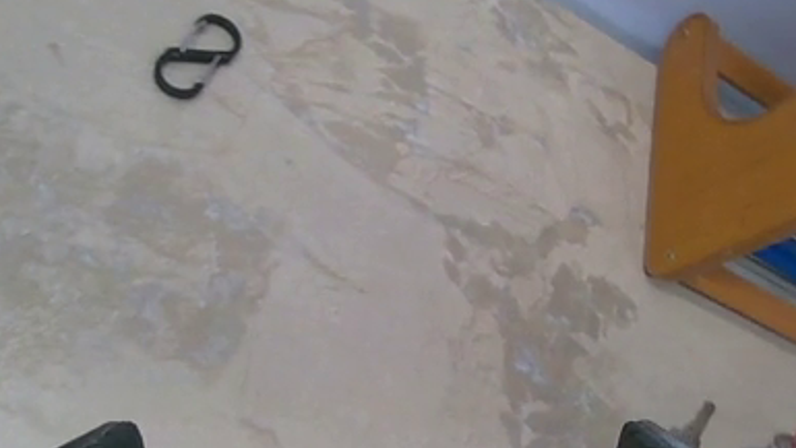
Query: In this image, how far are the gripper's fingertips from the black clip at 195,58 in centimeters? No need to be exact.
Result: 27 cm
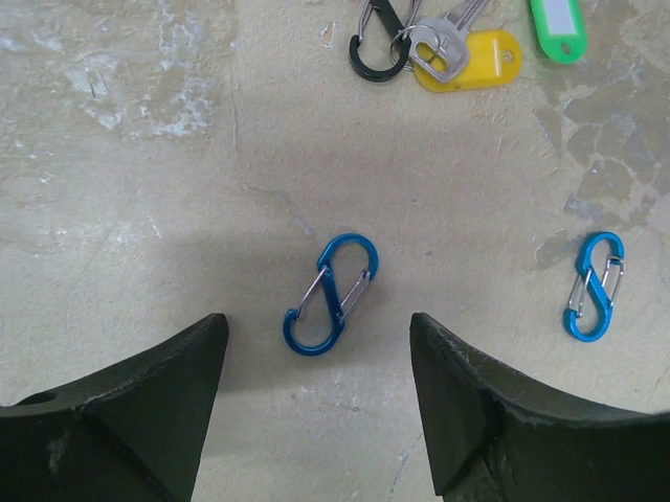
Query: In this image, how far are the gripper's fingertips from the yellow-tagged key at 466,58 in centimeters? No need to be exact.
Result: 12 cm
